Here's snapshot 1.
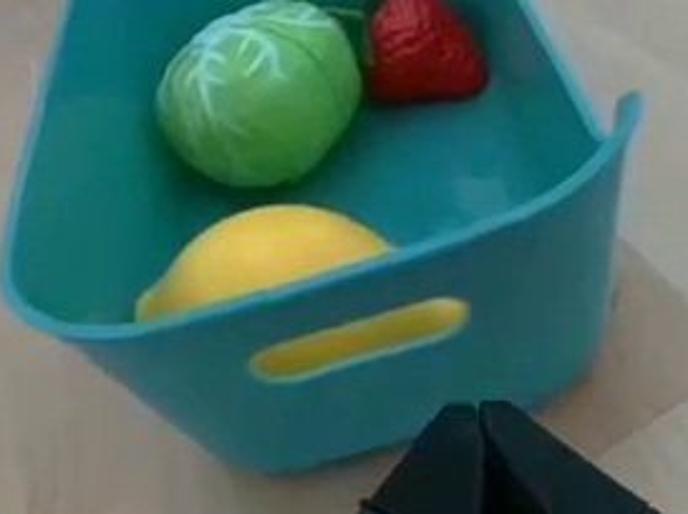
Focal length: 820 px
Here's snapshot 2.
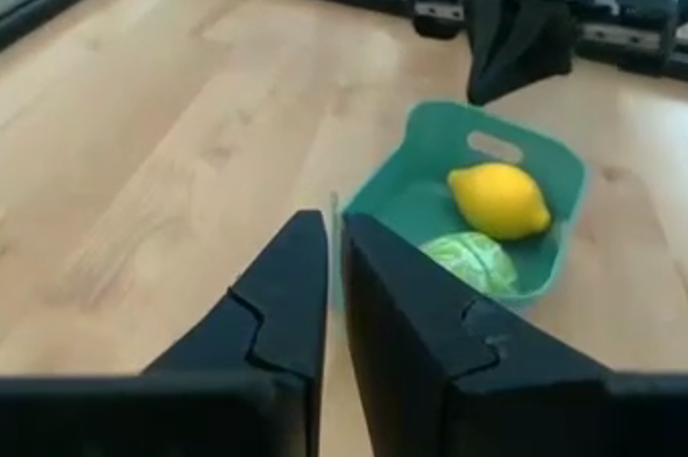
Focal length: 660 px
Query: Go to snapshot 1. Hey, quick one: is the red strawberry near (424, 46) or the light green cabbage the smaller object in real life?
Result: The red strawberry
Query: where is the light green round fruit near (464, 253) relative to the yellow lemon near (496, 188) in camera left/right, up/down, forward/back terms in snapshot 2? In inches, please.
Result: 1.3 inches to the left, 1.0 inches down and 2.2 inches back
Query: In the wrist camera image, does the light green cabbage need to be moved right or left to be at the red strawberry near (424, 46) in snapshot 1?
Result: Right
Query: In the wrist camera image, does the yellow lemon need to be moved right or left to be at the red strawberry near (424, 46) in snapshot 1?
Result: Right
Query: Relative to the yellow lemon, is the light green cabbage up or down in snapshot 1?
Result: Up
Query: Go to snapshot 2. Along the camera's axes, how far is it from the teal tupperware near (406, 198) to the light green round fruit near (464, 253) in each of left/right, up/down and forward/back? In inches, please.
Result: 0.4 inches to the right, 0.6 inches down and 3.5 inches back
